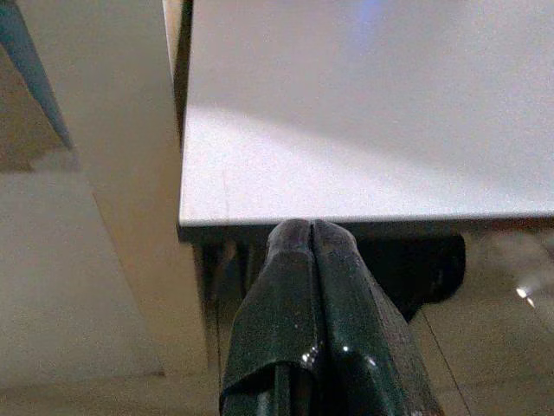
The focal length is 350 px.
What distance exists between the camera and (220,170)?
202 millimetres

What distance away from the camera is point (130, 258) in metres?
0.433

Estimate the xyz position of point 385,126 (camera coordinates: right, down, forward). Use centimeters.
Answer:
(7.6, -6.0, 25.3)

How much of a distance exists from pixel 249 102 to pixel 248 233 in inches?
4.40

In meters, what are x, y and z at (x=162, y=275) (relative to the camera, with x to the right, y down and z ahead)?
(-0.156, 0.087, 0.467)

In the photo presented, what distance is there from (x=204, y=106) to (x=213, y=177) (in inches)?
2.74

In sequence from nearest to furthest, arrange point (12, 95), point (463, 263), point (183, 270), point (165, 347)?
point (12, 95)
point (183, 270)
point (165, 347)
point (463, 263)

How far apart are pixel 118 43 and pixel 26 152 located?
14.0cm

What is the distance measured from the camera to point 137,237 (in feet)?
1.327

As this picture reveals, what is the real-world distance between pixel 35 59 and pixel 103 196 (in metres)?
0.140

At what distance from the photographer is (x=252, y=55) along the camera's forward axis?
0.996 feet

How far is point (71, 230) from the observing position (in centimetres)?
39.2

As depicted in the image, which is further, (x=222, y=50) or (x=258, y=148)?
(x=222, y=50)

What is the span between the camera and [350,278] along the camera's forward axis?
68 mm

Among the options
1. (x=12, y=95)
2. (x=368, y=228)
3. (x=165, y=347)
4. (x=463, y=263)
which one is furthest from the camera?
(x=463, y=263)

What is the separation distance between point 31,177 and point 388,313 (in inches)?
14.64

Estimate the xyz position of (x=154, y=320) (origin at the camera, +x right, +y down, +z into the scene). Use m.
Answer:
(-0.202, 0.177, 0.565)

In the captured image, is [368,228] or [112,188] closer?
[368,228]

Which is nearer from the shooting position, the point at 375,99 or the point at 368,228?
the point at 368,228

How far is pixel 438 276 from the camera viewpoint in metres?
0.944

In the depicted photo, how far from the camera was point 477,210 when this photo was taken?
0.206 m

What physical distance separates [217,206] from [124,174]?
7.60 inches

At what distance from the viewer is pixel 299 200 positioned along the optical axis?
0.193 meters
